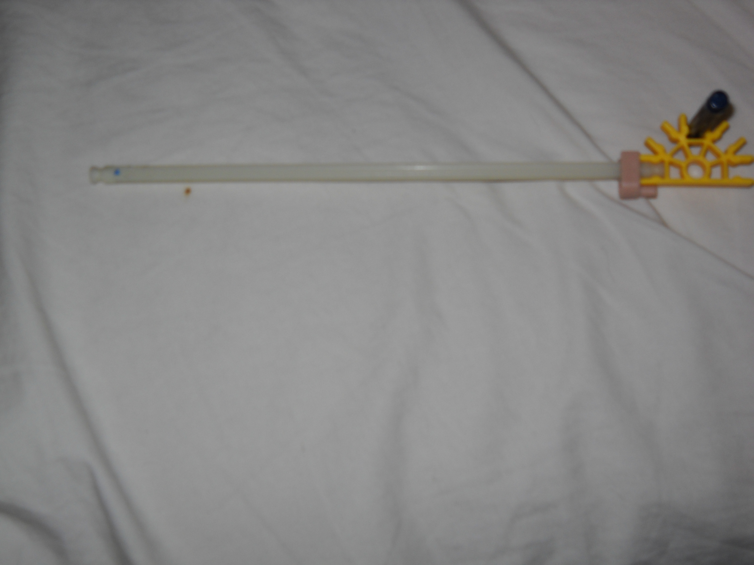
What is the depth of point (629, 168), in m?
0.400
